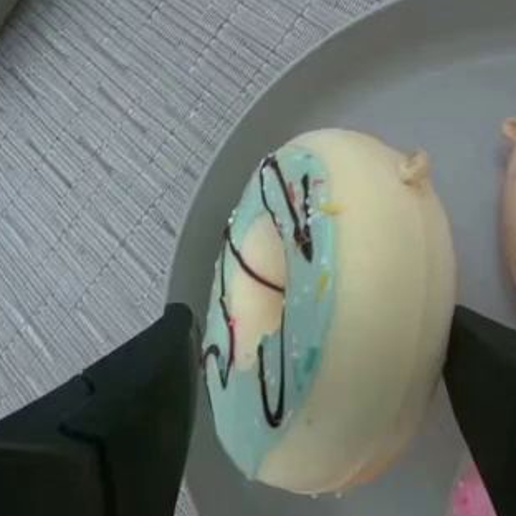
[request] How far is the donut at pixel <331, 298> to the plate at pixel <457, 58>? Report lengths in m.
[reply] 0.104 m
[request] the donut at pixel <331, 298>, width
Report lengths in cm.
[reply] 4.7 cm
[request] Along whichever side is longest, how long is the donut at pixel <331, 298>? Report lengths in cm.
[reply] 6.7 cm
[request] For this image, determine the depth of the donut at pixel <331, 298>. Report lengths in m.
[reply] 0.087 m
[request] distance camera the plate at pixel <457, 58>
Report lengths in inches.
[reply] 6.2 in
